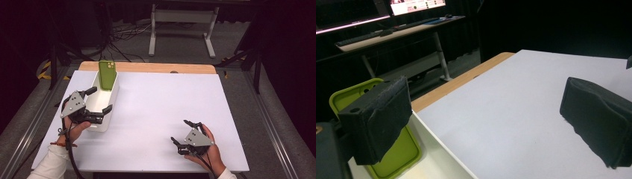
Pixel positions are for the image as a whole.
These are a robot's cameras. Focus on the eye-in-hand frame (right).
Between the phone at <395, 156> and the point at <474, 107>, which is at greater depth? point at <474, 107>
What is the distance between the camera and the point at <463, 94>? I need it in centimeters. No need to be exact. 45
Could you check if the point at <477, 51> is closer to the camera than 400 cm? Yes
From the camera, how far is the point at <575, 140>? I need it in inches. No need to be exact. 10
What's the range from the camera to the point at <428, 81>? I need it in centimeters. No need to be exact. 214
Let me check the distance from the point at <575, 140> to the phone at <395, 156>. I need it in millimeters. 296
